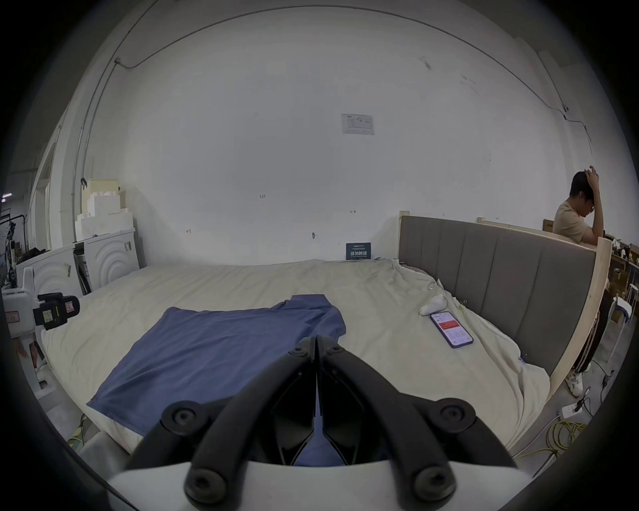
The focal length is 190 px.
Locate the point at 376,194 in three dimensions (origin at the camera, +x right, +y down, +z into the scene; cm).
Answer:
(38.8, -41.8, 121.3)

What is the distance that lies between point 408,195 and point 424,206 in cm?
15.5

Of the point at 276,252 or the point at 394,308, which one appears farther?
the point at 276,252

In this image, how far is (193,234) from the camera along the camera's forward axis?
125.0cm

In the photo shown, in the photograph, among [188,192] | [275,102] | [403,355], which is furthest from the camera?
[188,192]

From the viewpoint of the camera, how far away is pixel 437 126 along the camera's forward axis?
1.07 meters

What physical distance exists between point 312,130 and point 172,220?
4.214ft

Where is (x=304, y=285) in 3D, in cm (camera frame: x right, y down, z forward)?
(-7.1, 13.3, 85.2)

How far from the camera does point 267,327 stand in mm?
524

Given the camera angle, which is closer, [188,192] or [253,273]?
[253,273]

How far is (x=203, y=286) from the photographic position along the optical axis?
0.83m

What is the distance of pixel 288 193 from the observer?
1205 millimetres

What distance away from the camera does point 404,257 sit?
1098mm

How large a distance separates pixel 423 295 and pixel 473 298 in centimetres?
20.5

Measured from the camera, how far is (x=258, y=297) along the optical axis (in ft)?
2.39

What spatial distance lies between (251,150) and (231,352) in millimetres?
1233

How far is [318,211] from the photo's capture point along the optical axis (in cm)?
123.7

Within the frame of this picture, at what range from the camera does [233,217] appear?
123.1 centimetres

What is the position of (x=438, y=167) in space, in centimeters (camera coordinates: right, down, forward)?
(90.3, -67.3, 116.0)

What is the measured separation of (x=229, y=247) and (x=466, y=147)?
2080 millimetres

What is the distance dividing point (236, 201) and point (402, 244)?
1153 mm

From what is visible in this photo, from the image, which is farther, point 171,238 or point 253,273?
point 171,238

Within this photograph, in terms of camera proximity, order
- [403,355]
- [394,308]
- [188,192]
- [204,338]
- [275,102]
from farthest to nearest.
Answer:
[188,192], [275,102], [394,308], [204,338], [403,355]
